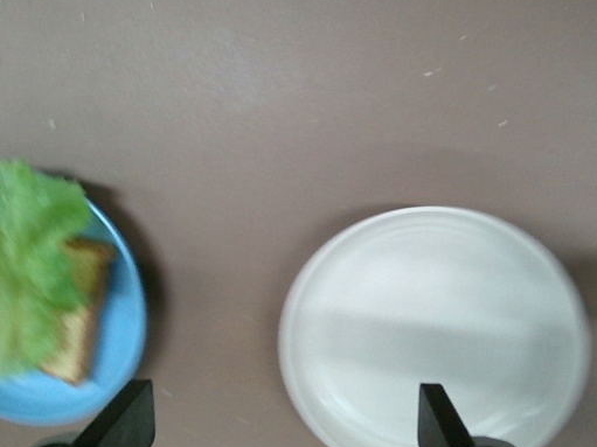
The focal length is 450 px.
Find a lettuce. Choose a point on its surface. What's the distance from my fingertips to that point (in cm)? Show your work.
Where the fingertips would meet: at (290, 392), depth ~ 16.4 cm
Lettuce: at (12, 215), depth ~ 31.3 cm
Forward = object depth - fingertip depth = 31.3 - 16.4 = 14.9 cm
Right of the fingertips ~ -20.5 cm
Down from the fingertips ~ -6.9 cm
Distance = sqrt(forward**2 + right**2 + down**2) = sqrt(14.9**2 + (-20.5)**2 + (-6.9)**2) = 26.3 cm
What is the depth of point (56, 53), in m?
0.321
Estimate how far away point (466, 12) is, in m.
0.285
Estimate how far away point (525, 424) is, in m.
0.311
